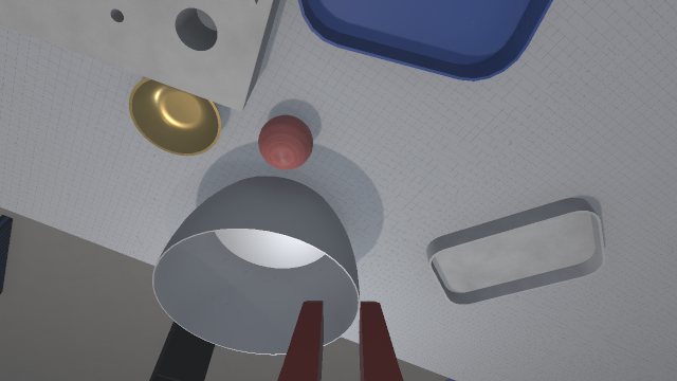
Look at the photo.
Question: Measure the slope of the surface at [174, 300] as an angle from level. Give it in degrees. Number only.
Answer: 87

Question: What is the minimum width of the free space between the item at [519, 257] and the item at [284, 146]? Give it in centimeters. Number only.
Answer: 21.8

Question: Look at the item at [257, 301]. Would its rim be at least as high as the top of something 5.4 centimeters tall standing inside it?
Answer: yes

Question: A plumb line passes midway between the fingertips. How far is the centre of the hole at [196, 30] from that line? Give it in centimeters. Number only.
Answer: 12.1

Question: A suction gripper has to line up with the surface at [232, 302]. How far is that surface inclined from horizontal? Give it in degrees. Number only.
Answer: 77

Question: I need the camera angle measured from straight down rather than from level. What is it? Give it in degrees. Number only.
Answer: 39

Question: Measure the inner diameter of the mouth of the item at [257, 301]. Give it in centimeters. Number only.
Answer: 22.2

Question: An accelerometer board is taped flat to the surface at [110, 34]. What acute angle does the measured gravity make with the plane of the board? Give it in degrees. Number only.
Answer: 90

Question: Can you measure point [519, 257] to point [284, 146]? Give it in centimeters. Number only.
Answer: 36.9

